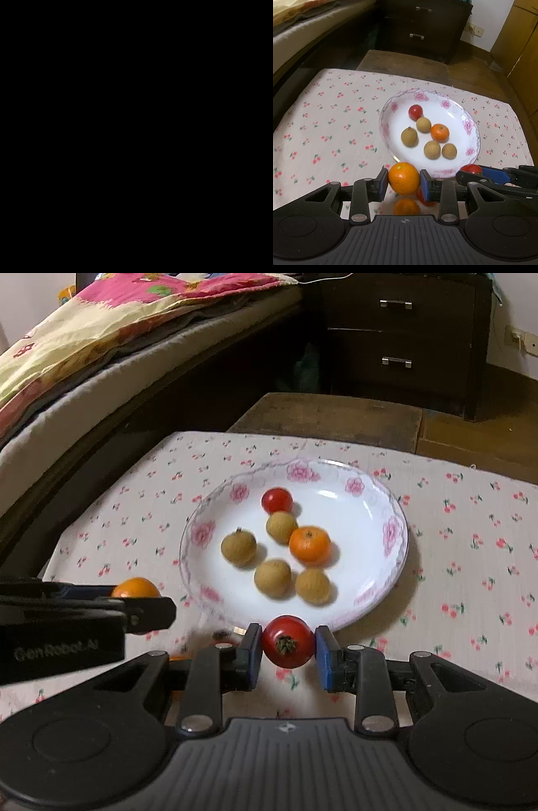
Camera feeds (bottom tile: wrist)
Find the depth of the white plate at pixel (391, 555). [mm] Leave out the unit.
220
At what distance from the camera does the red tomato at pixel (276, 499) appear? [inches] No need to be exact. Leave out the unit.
11
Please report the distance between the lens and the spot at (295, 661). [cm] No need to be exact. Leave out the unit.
13
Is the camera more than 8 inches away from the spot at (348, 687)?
no
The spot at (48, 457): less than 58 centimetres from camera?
yes
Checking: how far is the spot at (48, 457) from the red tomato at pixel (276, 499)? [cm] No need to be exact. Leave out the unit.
31
